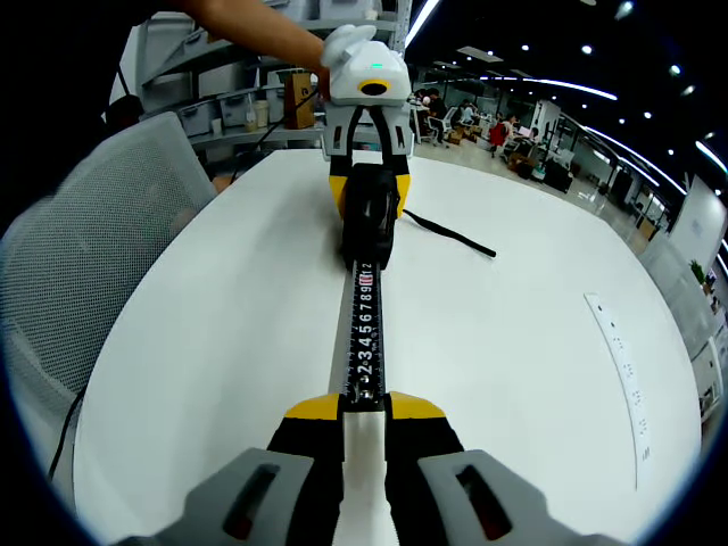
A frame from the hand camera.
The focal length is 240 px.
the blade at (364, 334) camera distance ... 15.2 centimetres
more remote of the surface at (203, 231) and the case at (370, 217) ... The surface at (203, 231)
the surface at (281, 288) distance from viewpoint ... 20.5 centimetres
